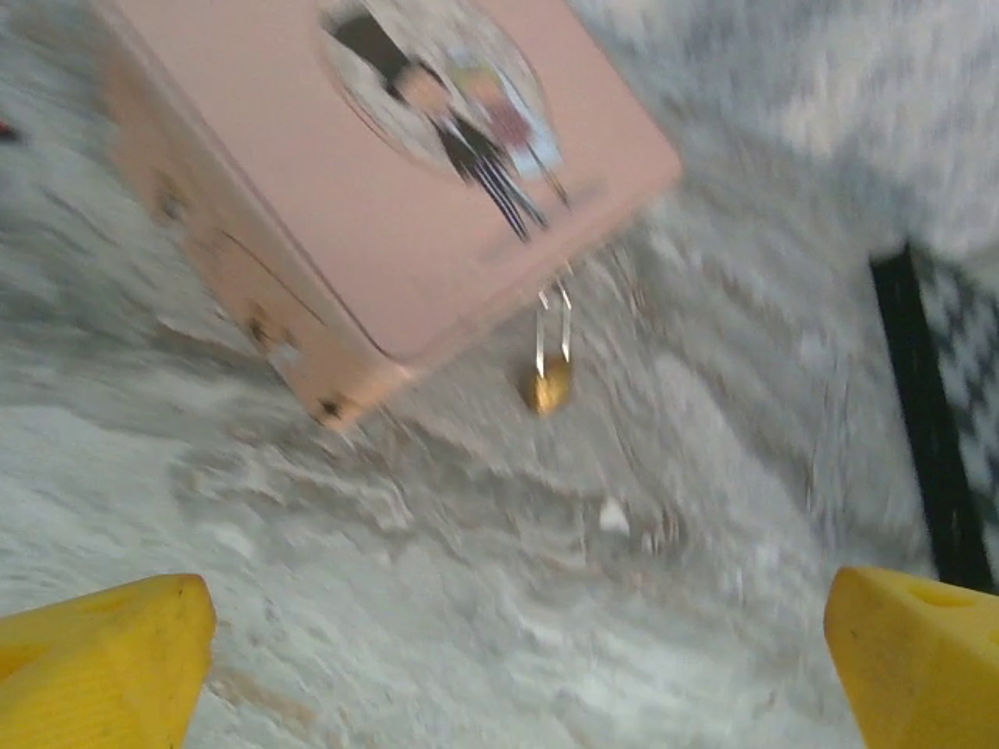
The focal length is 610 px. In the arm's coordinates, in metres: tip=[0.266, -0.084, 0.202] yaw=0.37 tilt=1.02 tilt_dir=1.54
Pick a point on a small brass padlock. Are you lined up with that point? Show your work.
Small brass padlock: at (550, 383)
Going straight down, the gripper lands at: (258, 645)
Error right in the image ≈ 0.124 m
Error up in the image ≈ 0.134 m
Image right, in the arm's axes = (cos(yaw), sin(yaw)) = (cos(0.37), sin(0.37)) = (0.932, 0.362)
Image up, in the arm's axes = (-sin(yaw), cos(yaw)) = (-0.362, 0.932)
Move = error right · image right + error up · image up = 0.124 · (0.932, 0.362) + 0.134 · (-0.362, 0.932) = (0.067, 0.170) m
Target = tip + move = (0.266, -0.084) + (0.067, 0.170) = (0.333, 0.086) m
Length of the move = √(0.067² + 0.170²) = 0.183 m
Lined up (within 0.02 m)? 0.183 ≥ 0.02, so no
